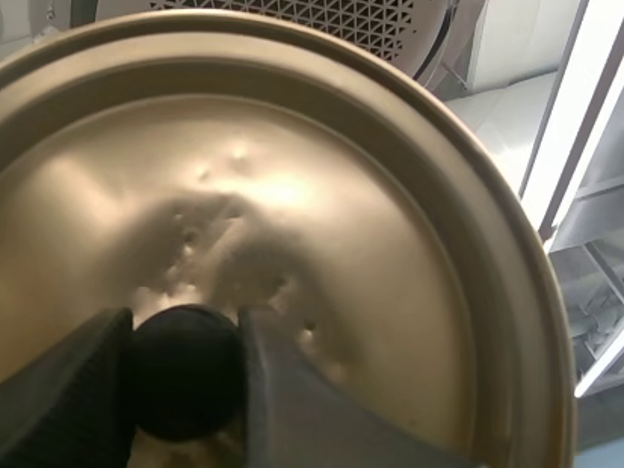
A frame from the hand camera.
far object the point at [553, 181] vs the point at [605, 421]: point at [605, 421]
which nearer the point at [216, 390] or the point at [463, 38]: point at [216, 390]
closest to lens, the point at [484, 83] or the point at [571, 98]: point at [571, 98]
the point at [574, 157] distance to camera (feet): 6.4
